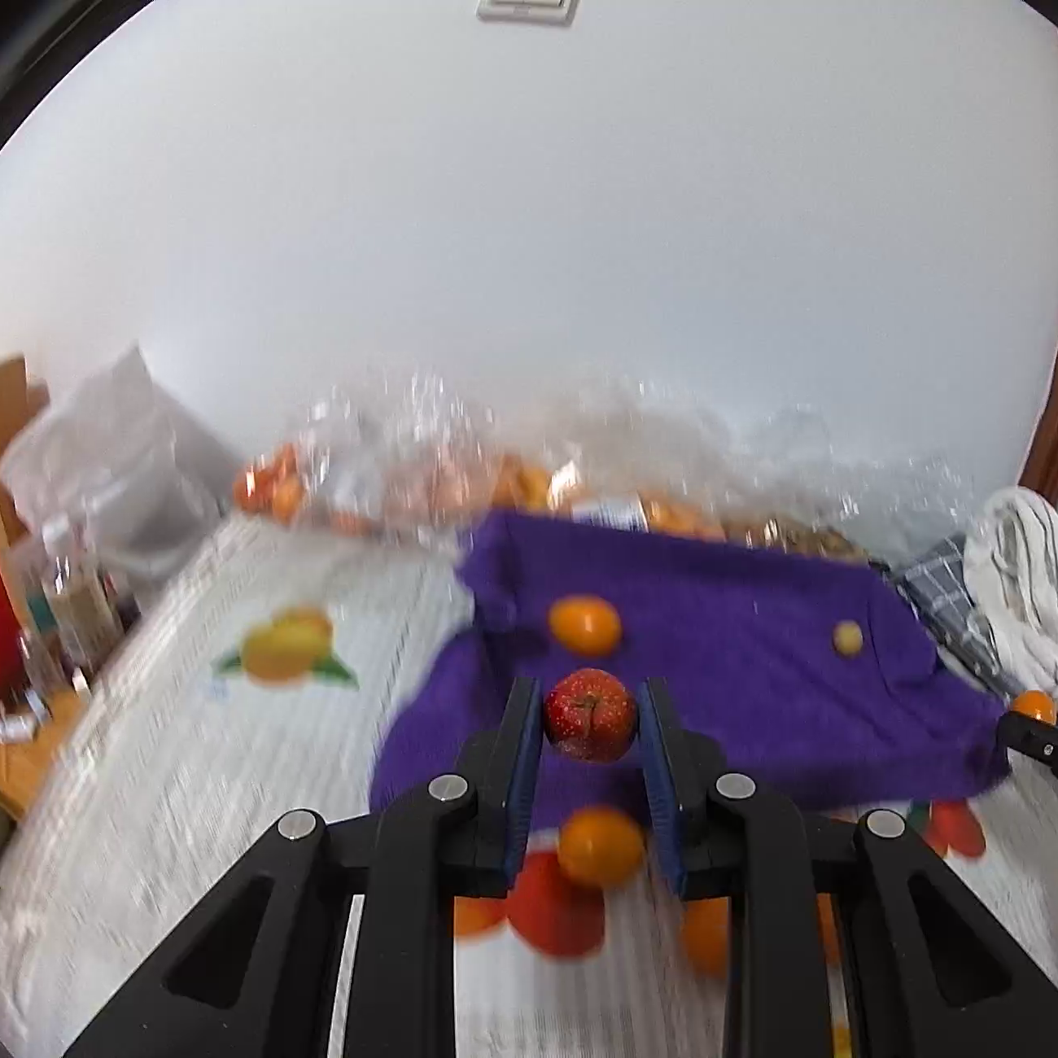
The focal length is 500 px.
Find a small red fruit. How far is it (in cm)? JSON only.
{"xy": [589, 710], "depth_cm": 11.1}
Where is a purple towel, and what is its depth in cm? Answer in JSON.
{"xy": [734, 626], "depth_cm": 34.1}
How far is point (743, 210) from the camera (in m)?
0.363
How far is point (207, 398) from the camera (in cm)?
40.3
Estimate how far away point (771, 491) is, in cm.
43.0
